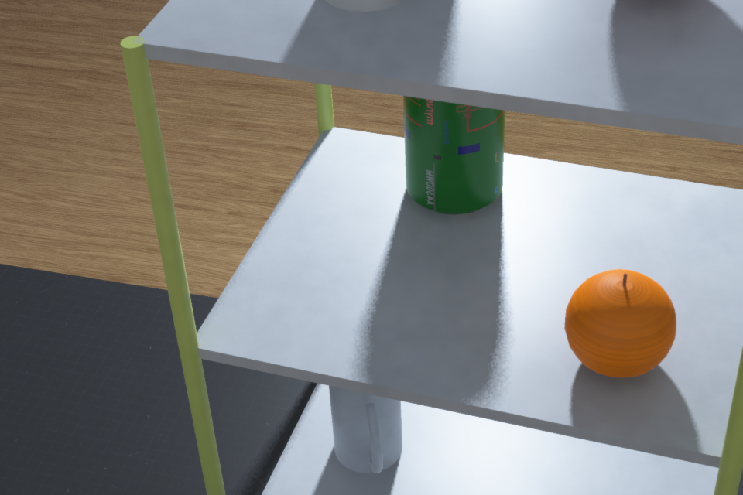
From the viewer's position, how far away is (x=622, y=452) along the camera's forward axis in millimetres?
1234

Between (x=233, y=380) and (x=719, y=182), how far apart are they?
65.57 inches

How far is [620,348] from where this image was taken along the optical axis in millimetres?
897

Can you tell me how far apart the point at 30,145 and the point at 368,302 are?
6.905 feet

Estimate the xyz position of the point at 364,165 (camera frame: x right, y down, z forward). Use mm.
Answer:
(-7, -74, 1159)

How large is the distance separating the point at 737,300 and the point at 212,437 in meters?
0.431

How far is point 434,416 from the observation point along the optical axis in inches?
50.44

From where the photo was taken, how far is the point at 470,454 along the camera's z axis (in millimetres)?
1241

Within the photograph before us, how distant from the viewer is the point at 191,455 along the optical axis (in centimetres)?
127.0

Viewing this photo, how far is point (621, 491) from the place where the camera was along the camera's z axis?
47.18 inches

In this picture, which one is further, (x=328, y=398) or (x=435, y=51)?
(x=328, y=398)

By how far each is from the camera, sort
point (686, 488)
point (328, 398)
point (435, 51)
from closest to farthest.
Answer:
1. point (435, 51)
2. point (686, 488)
3. point (328, 398)

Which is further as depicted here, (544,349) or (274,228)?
(274,228)

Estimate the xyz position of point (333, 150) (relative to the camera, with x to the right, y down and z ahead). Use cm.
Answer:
(-3.5, -8.9, 117.8)

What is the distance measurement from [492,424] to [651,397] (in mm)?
360

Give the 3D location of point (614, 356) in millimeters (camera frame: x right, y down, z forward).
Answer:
(170, 77, 901)

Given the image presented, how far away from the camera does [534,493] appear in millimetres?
1201

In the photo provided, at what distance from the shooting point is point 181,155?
289.3cm

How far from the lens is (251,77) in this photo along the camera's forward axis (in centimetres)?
313.4

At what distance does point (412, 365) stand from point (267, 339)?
0.116 metres

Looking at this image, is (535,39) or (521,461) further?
(521,461)

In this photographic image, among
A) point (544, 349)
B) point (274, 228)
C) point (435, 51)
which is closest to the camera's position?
point (435, 51)
